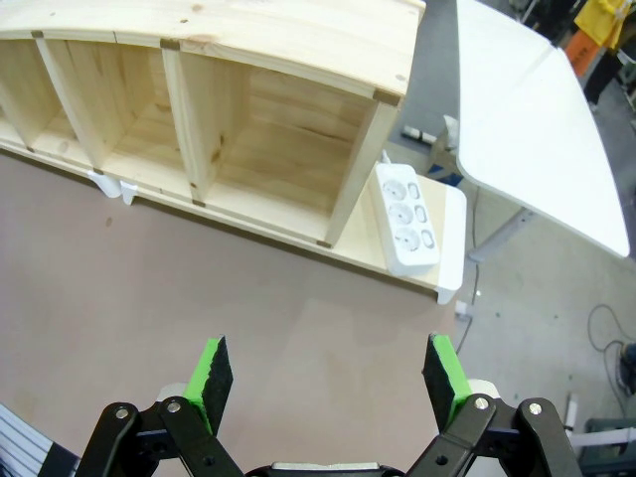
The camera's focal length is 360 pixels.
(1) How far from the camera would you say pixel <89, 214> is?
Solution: About 52.4 centimeters.
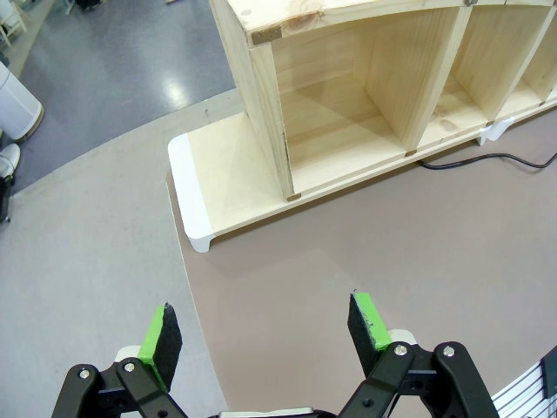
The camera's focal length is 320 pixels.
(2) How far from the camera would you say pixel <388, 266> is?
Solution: About 44.5 centimeters.
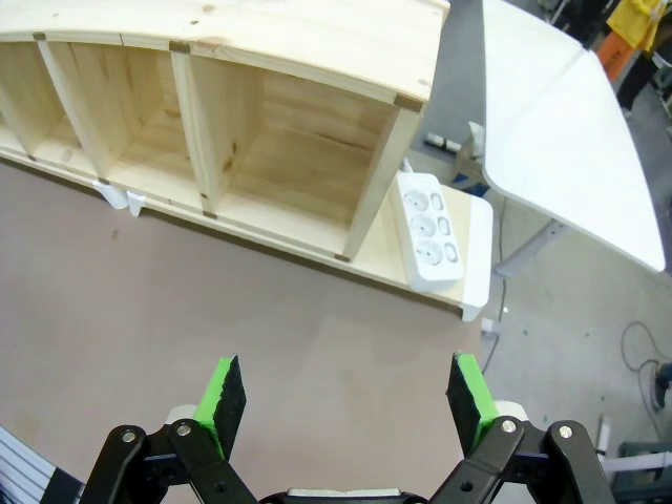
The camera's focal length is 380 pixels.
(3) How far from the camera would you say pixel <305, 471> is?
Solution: About 43.2 centimeters.
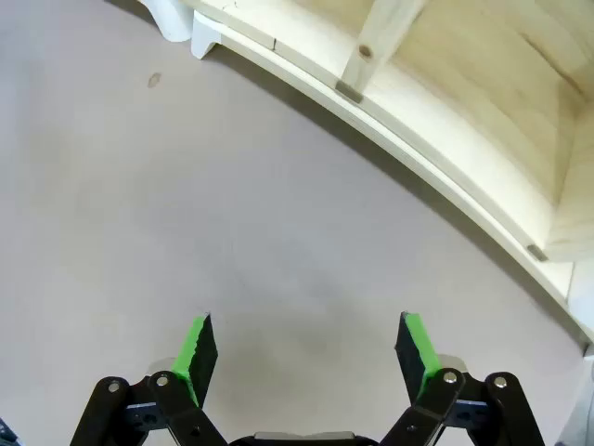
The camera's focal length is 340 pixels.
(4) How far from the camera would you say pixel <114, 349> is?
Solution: About 22.5 centimeters.
